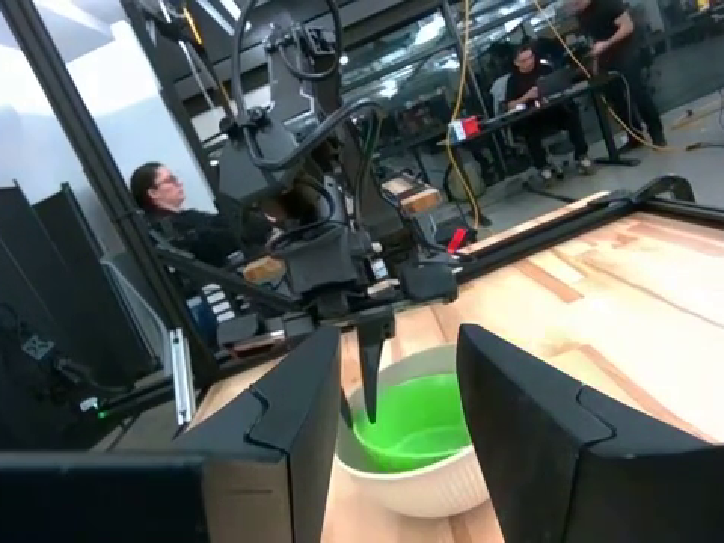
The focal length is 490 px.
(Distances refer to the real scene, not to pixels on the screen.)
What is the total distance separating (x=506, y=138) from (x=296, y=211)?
153.14 inches

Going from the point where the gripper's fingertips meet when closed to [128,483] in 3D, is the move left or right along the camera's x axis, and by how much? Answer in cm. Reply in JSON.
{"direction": "left", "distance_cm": 2.7}

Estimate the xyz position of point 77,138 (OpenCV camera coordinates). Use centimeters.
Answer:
(-41.2, -19.4, 70.8)

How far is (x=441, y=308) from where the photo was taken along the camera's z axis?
71.4 centimetres

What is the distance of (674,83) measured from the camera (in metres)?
3.894

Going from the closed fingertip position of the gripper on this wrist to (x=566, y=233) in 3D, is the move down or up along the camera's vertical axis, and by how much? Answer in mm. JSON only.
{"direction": "up", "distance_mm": 78}

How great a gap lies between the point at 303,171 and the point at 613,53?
14.204ft

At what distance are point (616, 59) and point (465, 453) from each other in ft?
14.508

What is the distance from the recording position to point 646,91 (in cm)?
385.3

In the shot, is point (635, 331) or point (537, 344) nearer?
point (635, 331)

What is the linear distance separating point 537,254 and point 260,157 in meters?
0.541

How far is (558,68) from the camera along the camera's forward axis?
12.184 feet

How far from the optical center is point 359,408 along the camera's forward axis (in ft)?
1.306

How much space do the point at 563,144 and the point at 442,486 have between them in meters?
4.088

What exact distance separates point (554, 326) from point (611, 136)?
154.55 inches

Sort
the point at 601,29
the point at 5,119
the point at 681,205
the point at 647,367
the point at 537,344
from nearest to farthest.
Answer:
1. the point at 647,367
2. the point at 537,344
3. the point at 681,205
4. the point at 5,119
5. the point at 601,29

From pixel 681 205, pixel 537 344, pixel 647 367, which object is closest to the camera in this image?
pixel 647 367

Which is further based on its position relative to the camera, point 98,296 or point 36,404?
point 98,296

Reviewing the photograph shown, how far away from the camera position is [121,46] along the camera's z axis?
326.2 cm

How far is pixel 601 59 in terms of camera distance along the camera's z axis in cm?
381.5

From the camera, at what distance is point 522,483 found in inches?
2.99

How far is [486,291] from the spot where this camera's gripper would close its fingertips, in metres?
0.616

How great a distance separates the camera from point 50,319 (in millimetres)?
2666

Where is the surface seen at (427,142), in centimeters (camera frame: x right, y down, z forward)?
(54.1, -106.4, 405.9)

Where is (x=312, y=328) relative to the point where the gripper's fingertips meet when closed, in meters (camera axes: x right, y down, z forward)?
(-0.047, 0.023, 0.256)

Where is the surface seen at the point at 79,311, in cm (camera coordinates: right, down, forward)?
(-170.2, 24.0, 294.6)

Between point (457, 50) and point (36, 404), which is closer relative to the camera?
point (36, 404)
